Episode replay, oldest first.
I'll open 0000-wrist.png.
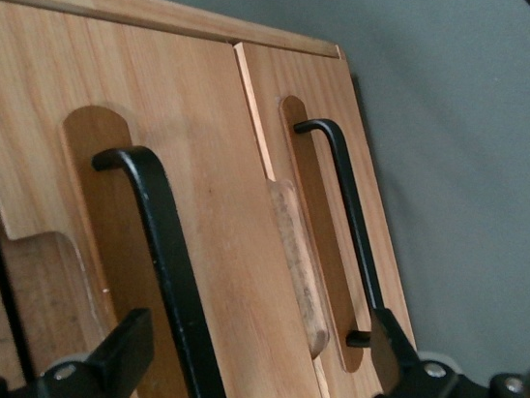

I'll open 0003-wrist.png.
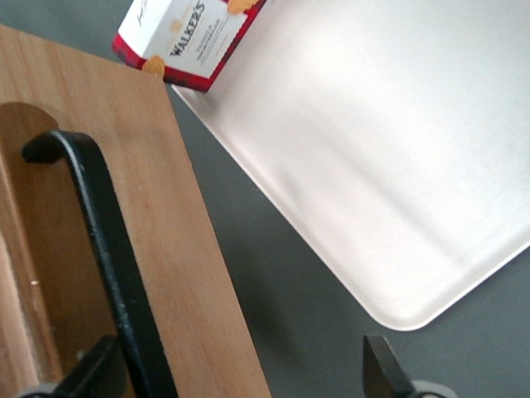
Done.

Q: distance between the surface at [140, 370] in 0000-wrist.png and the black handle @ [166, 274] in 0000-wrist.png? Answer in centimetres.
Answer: 3.8 cm
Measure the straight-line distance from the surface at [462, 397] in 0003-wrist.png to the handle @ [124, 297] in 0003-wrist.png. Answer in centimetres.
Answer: 31.7 cm
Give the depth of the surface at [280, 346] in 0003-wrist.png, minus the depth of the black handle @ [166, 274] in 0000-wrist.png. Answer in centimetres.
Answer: 29.3 cm
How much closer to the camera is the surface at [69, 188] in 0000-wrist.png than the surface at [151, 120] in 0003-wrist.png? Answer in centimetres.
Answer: 10.5 cm
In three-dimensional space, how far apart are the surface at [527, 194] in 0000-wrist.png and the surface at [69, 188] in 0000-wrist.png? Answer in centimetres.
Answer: 32.7 cm
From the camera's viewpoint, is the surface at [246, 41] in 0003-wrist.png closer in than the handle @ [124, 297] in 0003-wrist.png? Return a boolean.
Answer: False
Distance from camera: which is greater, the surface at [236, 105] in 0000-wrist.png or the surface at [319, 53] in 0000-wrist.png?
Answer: The surface at [319, 53] in 0000-wrist.png
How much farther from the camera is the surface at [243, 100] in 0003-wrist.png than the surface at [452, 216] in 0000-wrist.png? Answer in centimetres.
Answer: 8.3 cm
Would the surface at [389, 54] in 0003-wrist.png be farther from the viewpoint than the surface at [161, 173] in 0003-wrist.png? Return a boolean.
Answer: True
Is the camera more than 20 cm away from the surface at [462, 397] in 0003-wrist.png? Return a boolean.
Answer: True
